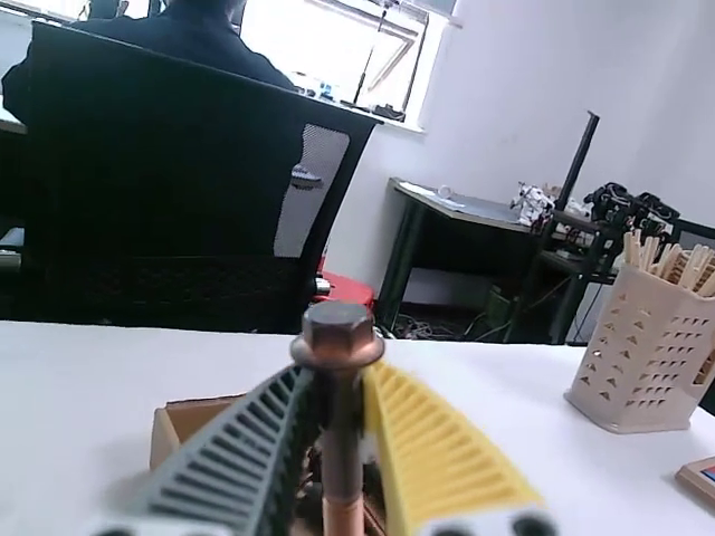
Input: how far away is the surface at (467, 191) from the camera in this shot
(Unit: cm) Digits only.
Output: 220.9
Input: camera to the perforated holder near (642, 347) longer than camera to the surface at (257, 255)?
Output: no
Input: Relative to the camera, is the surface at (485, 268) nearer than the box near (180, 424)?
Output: no
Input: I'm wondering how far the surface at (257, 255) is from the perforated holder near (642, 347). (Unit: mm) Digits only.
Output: 547
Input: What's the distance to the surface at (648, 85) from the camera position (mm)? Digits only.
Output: 2234
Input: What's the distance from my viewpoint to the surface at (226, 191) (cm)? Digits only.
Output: 73.0
